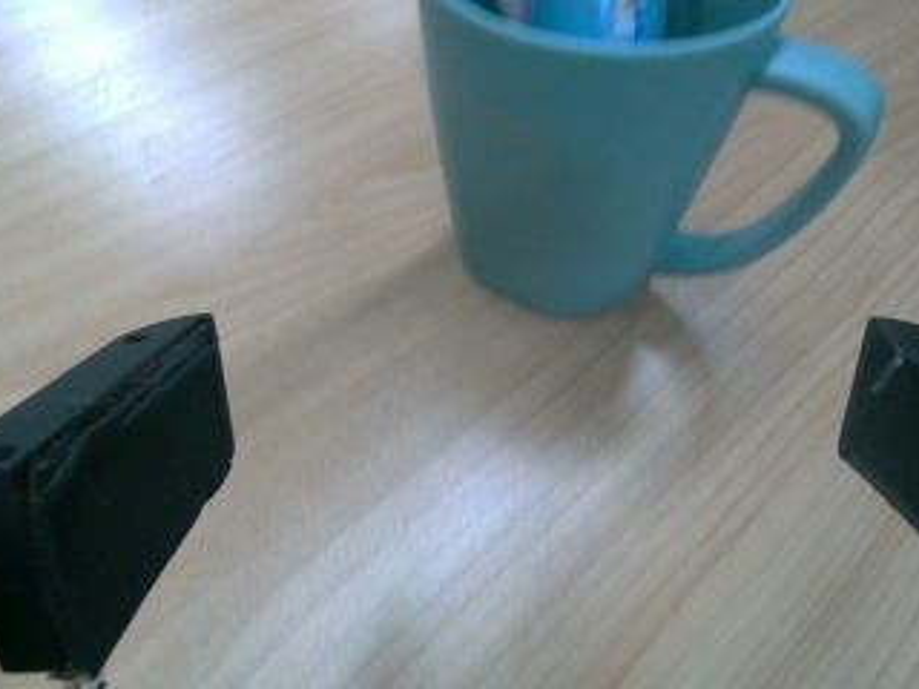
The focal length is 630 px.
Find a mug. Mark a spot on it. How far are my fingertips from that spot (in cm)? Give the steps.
Where the fingertips would meet: pixel (552, 355), depth ≈ 11.2 cm
Mug: pixel (607, 159), depth ≈ 14.6 cm
Forward = object depth - fingertip depth = 14.6 - 11.2 = 3.4 cm
Right of the fingertips ≈ 1.6 cm
Down from the fingertips ≈ -4.6 cm
Distance = sqrt(forward^2 + right^2 + down^2) = sqrt(3.4^2 + 1.6^2 + (-4.6)^2) = 5.9 cm
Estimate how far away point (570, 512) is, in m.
0.173
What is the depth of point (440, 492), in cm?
17.5
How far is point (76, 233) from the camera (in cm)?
22.3
